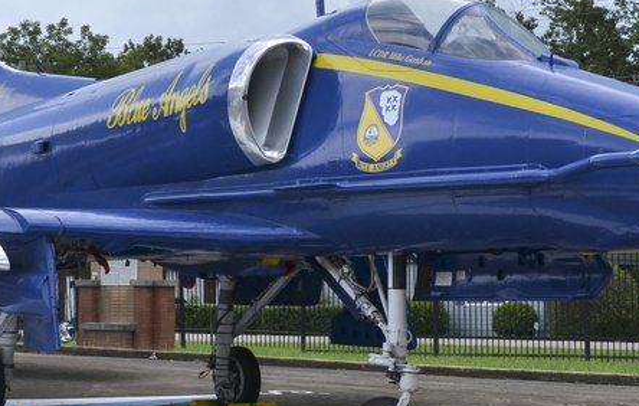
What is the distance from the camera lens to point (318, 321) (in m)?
36.9

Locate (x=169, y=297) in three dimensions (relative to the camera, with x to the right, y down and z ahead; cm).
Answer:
(-297, 186, 2515)

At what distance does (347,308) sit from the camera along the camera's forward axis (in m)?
10.7

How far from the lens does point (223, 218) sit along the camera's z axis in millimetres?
10135

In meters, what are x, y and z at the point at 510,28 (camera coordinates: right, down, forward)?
(1.39, -1.28, 9.46)

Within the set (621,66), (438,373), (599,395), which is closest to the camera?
(599,395)

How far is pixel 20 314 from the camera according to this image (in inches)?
403

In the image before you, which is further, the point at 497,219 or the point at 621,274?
the point at 621,274

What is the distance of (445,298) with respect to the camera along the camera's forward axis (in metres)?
10.6

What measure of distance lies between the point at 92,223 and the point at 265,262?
5.53ft

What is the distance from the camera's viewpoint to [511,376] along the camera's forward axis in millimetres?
19021

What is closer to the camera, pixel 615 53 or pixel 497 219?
pixel 497 219

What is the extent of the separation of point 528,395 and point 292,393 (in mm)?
2885

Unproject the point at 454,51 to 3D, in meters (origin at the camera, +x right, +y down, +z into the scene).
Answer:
(0.95, -1.08, 9.16)

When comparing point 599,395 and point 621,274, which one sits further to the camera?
point 621,274

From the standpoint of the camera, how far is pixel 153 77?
1135 cm

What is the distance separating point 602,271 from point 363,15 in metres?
2.61

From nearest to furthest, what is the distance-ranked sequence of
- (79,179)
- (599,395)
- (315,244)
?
(315,244) → (79,179) → (599,395)

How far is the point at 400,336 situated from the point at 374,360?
0.25 m

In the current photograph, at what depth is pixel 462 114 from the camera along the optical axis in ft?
28.9

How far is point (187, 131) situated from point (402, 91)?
2.04 m

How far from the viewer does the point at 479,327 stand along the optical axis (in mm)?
34573

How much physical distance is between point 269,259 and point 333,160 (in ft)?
4.98
